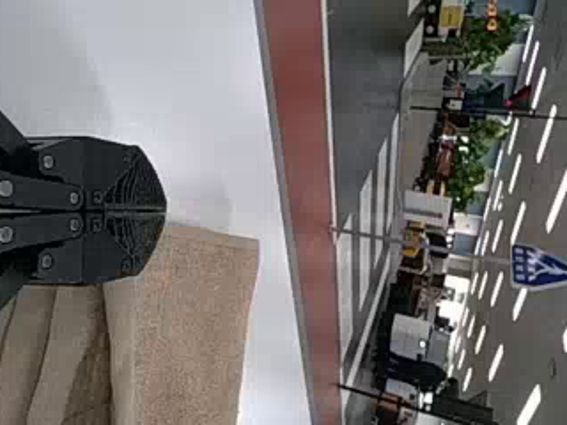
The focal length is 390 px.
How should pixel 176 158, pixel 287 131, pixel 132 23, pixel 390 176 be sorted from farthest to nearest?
1. pixel 390 176
2. pixel 287 131
3. pixel 176 158
4. pixel 132 23

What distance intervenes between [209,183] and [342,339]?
5.01 m

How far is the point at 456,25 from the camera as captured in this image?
7572 mm

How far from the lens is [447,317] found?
34.174ft

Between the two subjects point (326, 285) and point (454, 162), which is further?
point (454, 162)

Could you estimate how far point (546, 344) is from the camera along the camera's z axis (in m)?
5.33

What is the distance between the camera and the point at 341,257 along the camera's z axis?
423.0 centimetres

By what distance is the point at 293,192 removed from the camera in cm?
277.3

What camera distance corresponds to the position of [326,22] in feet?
9.38

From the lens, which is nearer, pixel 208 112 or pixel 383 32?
pixel 208 112

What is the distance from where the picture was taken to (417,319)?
7913mm

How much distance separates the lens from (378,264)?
6570 millimetres

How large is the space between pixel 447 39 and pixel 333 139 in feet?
19.49

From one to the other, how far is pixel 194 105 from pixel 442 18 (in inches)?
345.07

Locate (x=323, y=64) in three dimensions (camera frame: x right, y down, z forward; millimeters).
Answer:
(307, -1136, 2928)

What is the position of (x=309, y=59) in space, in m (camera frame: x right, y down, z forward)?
(0.181, -1.076, 2.678)

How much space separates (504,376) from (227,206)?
27.580 ft

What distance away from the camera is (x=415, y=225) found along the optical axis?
27.601 feet

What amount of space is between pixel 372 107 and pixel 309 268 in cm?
230.5

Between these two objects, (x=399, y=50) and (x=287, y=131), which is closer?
(x=287, y=131)

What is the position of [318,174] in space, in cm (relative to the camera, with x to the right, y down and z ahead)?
(28.9, -31.7, 319.2)

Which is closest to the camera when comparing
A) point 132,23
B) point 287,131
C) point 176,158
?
point 132,23

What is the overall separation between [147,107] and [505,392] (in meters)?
8.27
